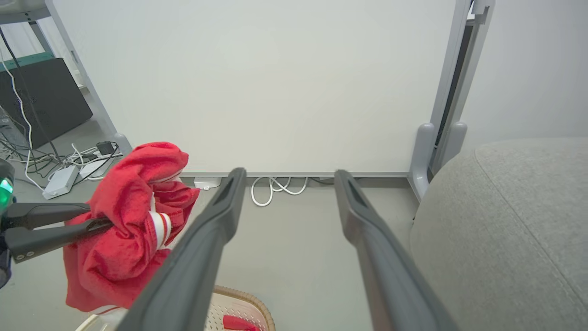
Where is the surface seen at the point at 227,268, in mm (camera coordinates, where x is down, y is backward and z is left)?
(266, -565, 165)

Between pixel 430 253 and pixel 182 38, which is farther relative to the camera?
pixel 182 38

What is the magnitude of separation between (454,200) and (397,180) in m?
0.50

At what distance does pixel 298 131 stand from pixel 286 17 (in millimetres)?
282

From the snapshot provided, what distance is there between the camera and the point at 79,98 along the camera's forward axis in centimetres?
171.2

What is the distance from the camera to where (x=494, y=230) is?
0.22m

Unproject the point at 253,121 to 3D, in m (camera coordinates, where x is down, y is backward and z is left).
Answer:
(-0.123, -0.651, 0.113)

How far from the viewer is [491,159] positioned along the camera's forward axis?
28.7 centimetres

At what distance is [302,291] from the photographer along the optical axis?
502mm

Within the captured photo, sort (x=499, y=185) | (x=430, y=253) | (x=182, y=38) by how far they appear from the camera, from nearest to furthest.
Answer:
(x=499, y=185) < (x=430, y=253) < (x=182, y=38)

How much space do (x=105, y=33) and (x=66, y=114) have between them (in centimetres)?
159.5

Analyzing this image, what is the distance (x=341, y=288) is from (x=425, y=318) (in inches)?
20.33

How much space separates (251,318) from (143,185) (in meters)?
0.30

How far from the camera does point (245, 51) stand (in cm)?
54.4

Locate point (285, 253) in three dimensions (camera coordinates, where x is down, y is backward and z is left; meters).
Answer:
(0.234, -0.587, 0.019)

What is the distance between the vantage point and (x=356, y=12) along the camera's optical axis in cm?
46.8

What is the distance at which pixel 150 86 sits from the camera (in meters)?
0.63

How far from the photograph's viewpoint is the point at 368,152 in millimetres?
659

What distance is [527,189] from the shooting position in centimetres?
22.6

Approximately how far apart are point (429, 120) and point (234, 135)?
54.9cm

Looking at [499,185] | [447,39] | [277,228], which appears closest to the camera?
[499,185]

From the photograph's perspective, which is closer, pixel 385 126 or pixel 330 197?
pixel 385 126
